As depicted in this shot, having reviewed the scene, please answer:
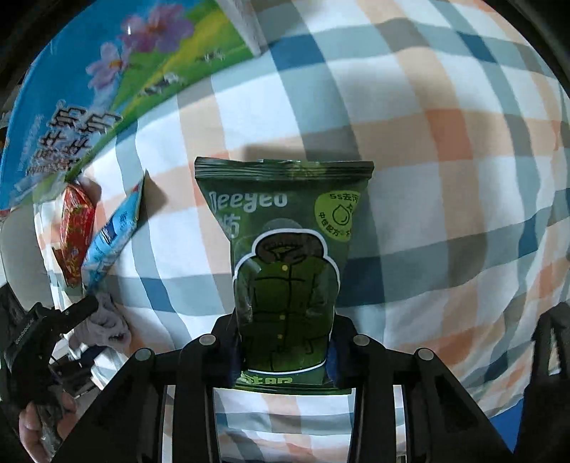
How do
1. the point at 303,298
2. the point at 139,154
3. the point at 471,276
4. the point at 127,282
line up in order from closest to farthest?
the point at 303,298
the point at 471,276
the point at 139,154
the point at 127,282

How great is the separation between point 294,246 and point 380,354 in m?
0.05

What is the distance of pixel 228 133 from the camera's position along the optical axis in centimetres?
12.4

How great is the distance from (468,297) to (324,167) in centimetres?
13.4

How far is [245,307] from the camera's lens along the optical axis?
8.1cm

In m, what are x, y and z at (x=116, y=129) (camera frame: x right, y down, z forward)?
(-0.149, -0.099, 0.134)

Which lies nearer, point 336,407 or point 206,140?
point 206,140

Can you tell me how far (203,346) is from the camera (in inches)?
2.84

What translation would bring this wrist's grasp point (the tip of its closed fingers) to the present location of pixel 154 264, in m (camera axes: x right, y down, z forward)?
(-0.106, -0.018, 0.026)

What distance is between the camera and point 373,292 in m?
0.12

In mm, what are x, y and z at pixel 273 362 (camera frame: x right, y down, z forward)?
(-4, 50, 82)

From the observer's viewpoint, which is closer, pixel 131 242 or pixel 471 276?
pixel 471 276

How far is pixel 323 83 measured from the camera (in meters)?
0.11

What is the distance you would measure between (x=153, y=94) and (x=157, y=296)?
0.16m

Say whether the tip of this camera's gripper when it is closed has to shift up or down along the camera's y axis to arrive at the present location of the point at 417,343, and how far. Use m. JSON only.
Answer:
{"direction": "down", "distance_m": 0.036}

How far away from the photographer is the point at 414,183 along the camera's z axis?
0.344 feet

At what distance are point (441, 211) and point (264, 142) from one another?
0.11 metres

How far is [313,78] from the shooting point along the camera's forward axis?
0.11 meters

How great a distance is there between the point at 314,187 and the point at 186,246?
4.11 inches

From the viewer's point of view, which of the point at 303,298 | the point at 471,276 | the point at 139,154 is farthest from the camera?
the point at 139,154

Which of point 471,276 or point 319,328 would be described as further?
point 471,276

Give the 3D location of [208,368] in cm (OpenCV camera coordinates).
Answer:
(-2.7, 4.6, 6.6)

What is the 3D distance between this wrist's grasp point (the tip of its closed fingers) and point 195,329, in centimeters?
8.6

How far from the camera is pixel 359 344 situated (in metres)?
0.07

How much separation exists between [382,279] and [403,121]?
0.311 feet

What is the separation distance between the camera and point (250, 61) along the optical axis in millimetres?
111

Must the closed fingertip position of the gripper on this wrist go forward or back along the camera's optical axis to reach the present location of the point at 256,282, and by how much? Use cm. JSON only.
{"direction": "back", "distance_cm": 5.0}
